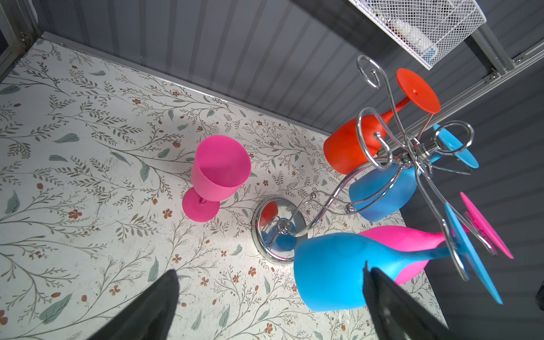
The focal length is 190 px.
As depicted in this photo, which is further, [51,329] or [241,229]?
[241,229]

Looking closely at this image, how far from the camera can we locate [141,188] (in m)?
0.356

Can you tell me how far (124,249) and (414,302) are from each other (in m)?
0.380

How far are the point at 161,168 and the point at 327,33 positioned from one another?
1.624 feet

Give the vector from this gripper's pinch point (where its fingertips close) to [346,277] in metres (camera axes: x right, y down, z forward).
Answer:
(0.076, 0.052, 0.099)

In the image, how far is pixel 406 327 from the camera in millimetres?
68

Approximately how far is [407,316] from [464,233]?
144 millimetres

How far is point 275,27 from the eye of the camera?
459 mm

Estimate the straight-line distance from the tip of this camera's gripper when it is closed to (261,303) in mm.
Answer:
332

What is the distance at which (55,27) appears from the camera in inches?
16.43

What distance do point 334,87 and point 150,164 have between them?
0.562 m

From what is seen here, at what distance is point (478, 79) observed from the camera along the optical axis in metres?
0.650

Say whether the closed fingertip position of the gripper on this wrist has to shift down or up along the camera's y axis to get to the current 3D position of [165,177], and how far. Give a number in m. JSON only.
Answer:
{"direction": "up", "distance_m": 0.036}

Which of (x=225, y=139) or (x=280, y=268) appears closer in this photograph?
(x=225, y=139)

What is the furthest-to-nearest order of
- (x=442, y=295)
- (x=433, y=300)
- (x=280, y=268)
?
(x=442, y=295) > (x=433, y=300) > (x=280, y=268)

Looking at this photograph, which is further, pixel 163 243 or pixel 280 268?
pixel 280 268

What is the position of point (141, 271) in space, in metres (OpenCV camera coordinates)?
(-0.208, 0.151, 0.304)

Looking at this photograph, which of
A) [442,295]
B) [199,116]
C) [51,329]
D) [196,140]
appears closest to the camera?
[51,329]

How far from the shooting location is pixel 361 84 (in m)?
0.621

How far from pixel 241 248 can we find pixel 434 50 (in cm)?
58.4

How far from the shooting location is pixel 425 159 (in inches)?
8.64

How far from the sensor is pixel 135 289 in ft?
0.955

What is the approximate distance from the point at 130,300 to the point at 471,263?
16.03 inches

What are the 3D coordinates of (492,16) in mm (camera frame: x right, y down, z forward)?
(560, -366, 483)

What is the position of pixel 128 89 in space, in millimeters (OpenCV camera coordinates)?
(-324, -170, 431)

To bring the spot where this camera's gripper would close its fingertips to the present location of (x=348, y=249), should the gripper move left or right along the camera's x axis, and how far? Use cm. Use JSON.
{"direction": "right", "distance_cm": 8.2}

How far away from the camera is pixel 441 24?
0.386 m
